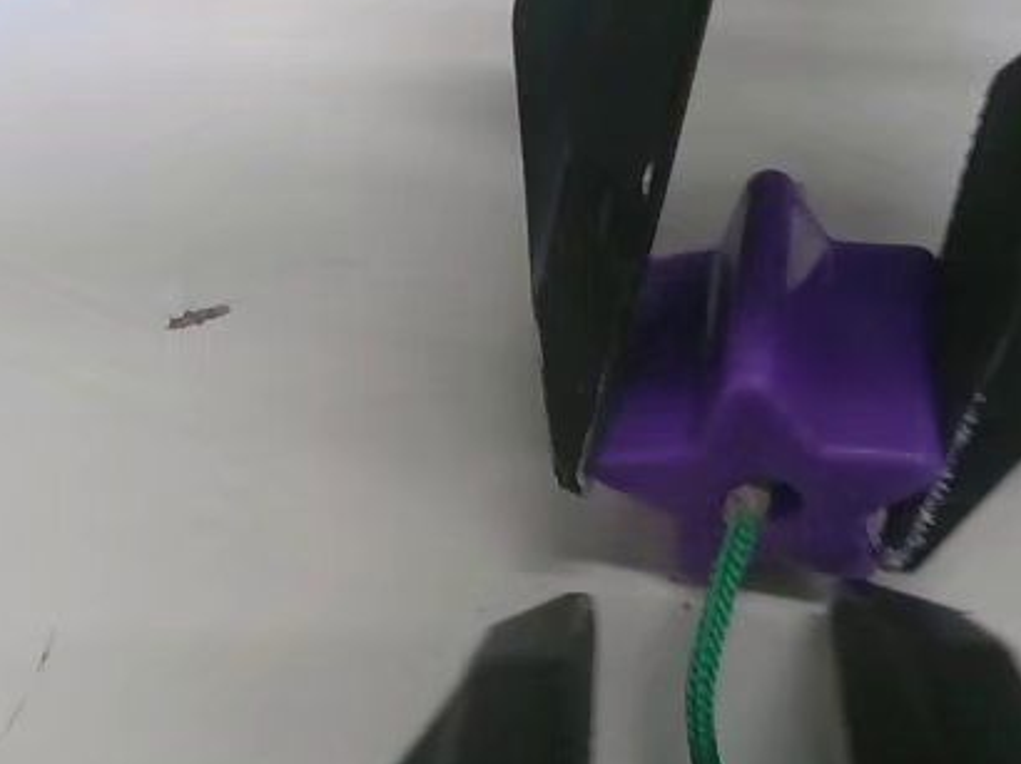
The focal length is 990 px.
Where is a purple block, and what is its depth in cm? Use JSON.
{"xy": [773, 406], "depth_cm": 8.2}
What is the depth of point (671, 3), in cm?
7.6
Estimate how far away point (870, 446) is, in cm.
8.4
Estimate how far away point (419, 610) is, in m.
0.104
